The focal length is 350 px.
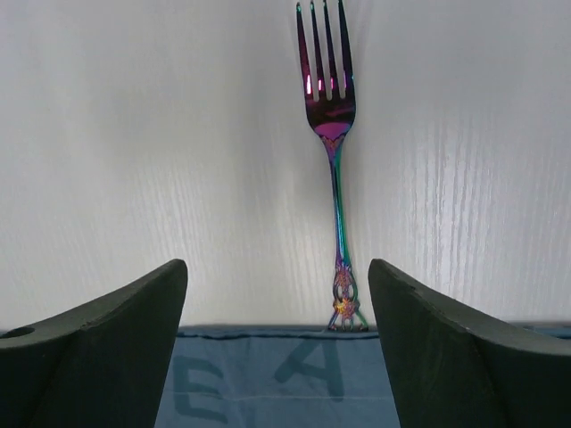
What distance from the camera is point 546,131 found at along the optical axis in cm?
17.3

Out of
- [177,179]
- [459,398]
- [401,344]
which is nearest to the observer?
[459,398]

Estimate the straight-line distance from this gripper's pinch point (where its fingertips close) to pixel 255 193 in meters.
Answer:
0.070

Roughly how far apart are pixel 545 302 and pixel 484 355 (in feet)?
0.578

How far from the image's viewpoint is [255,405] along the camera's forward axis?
0.258 meters

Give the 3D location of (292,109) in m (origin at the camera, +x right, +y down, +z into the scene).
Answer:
(0.004, -0.059, 0.190)

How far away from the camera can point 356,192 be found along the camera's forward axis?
0.649 ft

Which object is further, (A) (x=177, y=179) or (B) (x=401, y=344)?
(A) (x=177, y=179)

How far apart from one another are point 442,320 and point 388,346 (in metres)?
0.046

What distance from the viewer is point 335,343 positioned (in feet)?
0.754

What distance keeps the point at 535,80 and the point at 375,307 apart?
13.5 centimetres

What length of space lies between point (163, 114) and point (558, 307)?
254mm

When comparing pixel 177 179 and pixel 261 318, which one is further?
pixel 261 318

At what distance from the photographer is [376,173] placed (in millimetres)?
193

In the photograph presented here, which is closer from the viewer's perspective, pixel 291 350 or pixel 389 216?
pixel 389 216

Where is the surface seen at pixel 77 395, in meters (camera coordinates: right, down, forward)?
(-0.042, 0.036, 0.070)

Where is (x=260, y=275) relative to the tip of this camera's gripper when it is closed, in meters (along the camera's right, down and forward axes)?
(-0.012, 0.017, 0.076)

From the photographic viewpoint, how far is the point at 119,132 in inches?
8.28

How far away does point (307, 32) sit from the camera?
176 millimetres

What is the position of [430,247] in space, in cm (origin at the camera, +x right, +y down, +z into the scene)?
(8.4, 1.8, 20.1)

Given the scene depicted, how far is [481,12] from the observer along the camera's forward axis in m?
0.162

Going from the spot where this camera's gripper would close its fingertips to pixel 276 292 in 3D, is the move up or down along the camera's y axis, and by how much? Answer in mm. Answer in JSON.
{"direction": "down", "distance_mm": 29}

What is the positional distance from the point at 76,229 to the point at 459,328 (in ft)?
0.797

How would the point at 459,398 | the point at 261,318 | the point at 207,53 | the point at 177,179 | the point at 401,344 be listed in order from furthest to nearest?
the point at 261,318, the point at 177,179, the point at 207,53, the point at 401,344, the point at 459,398

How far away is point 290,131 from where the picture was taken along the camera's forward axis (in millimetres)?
194

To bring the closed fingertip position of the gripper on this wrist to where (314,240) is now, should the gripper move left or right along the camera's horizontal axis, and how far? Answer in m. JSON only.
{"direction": "right", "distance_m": 0.021}

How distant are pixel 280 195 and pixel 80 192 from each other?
0.133 metres
